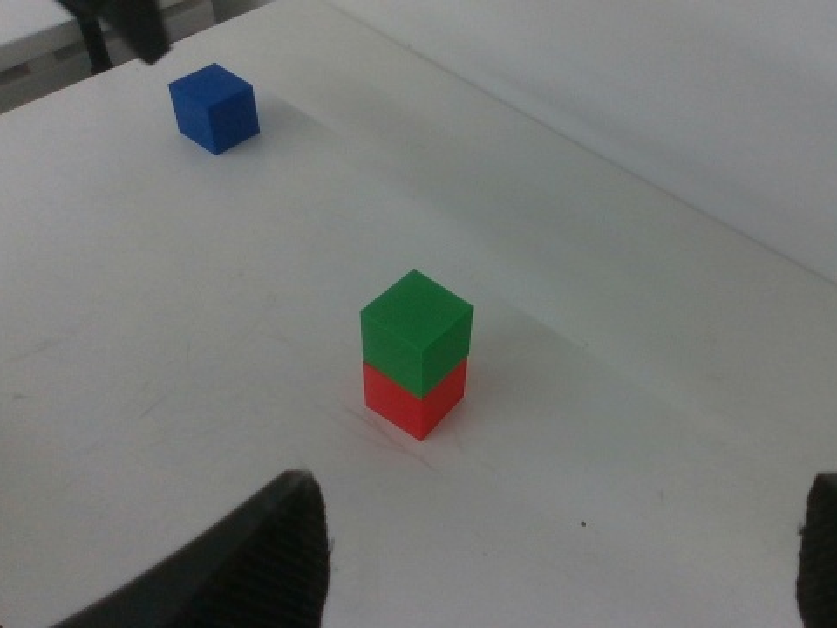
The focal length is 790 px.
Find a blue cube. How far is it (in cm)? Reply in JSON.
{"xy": [213, 107], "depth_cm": 66.4}
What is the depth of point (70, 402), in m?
0.530
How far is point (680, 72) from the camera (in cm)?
68.3
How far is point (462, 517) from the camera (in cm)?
50.9
